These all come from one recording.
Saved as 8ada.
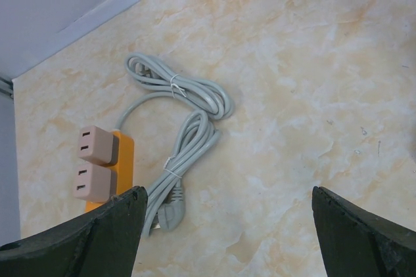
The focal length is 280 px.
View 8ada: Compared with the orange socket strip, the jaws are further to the right in the image.
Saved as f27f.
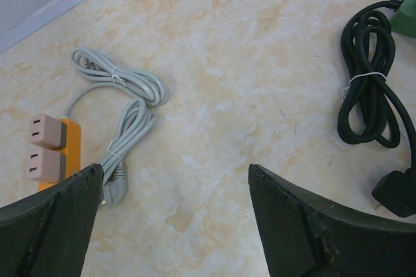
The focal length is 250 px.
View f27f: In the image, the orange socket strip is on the left.
